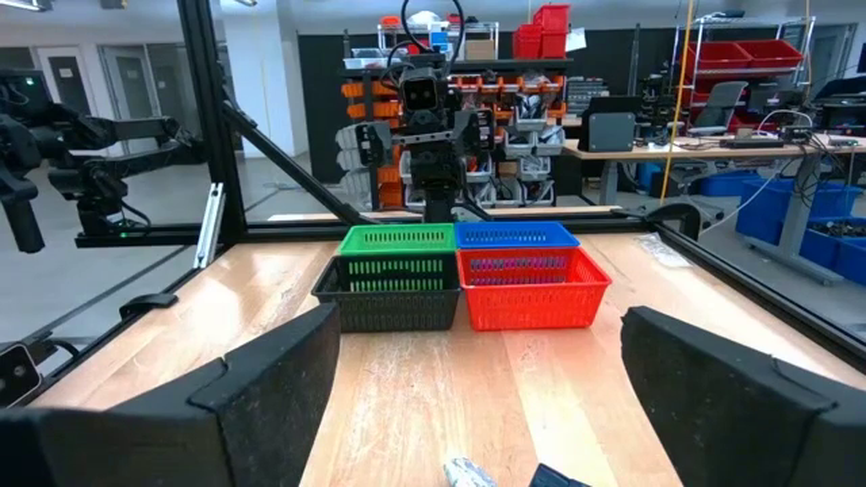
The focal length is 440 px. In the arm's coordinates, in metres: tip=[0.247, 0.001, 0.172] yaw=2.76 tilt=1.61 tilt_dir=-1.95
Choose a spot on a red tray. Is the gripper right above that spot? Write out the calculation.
Red tray: at (533, 288)
Going straight down, the gripper lands: below the picture
Gap right in the picture ≈ 0.080 m
Gap up in the picture ≈ 0.299 m
Picture right, in the arm's axes = (cos(yaw), sin(yaw)) = (cos(2.76), sin(2.76)) = (-0.928, 0.372)
Picture up, in the arm's axes = (-sin(yaw), cos(yaw)) = (-0.372, -0.928)
Move = gap right × picture right + gap up × picture up = 0.080 × (-0.928, 0.372) + 0.299 × (-0.372, -0.928) = (-0.185, -0.248) m
New position = tip + move = (0.247, 0.001) + (-0.185, -0.248) = (0.062, -0.247) m
Distance to move = √((-0.185)² + (-0.248)²) = 0.309 m
Lined up (within 0.02 m)? 0.309 ≥ 0.02, so no
